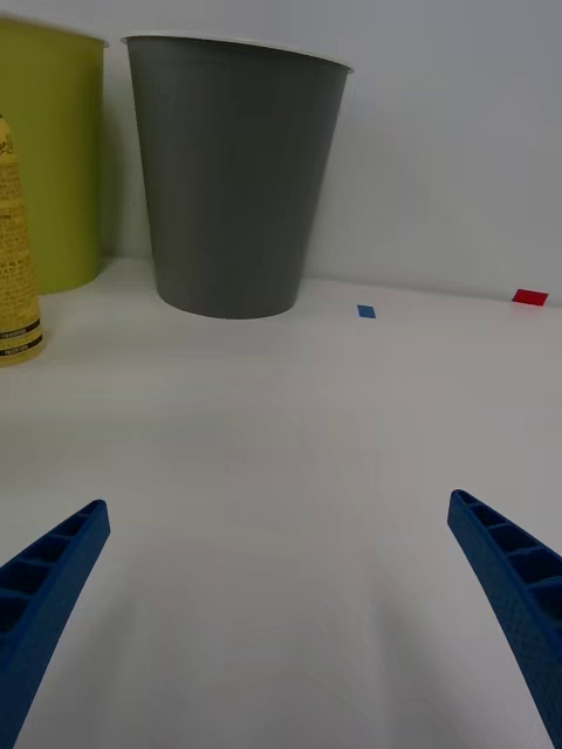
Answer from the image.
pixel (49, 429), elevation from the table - 0 centimeters
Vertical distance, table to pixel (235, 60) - 22 centimeters
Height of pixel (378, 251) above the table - 4 centimeters
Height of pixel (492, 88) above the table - 24 centimeters
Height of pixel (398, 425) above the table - 0 centimeters
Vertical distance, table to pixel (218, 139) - 16 centimeters
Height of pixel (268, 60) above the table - 22 centimeters
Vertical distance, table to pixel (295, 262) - 5 centimeters
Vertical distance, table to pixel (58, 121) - 16 centimeters
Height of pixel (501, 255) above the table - 6 centimeters
